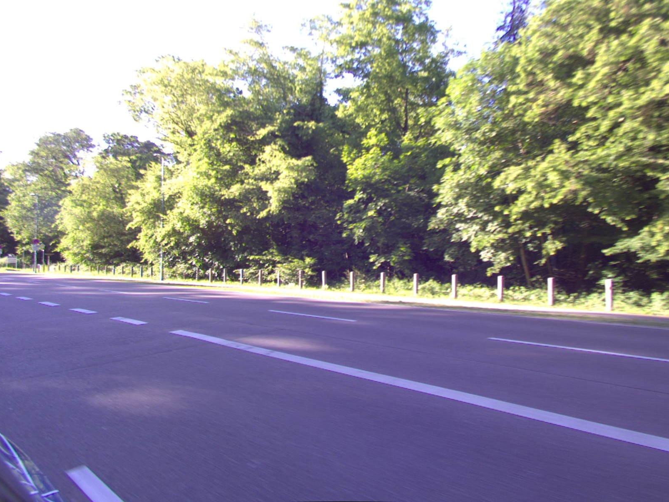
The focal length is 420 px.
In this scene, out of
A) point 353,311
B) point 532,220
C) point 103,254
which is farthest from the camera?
point 103,254

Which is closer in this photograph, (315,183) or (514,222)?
(514,222)

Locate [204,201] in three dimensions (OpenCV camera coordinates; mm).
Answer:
(-7067, -2609, 22947)

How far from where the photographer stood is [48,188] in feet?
175

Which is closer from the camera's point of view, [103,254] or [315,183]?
[315,183]

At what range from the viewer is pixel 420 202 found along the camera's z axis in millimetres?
22238

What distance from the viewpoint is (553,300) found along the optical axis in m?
13.1

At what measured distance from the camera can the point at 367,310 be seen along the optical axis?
10551mm

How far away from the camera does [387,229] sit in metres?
19.4

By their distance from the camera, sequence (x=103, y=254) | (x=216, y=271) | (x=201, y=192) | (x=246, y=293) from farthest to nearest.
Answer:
(x=103, y=254)
(x=216, y=271)
(x=201, y=192)
(x=246, y=293)

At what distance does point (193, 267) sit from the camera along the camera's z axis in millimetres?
28354

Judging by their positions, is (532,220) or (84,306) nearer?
(84,306)

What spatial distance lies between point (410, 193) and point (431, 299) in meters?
6.65

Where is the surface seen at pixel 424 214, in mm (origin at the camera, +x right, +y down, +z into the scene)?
(4063, -1589, 18640)

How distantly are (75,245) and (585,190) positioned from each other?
141 ft

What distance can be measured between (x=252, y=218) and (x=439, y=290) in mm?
10963

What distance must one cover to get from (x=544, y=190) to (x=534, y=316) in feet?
14.1

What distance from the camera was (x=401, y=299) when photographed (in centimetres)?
1344

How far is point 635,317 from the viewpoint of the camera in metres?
9.30

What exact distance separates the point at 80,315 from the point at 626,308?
14.4m

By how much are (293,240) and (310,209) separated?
6.39ft

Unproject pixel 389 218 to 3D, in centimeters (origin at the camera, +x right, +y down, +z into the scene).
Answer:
(309, -176, 2338)

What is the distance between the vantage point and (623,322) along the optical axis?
817 cm
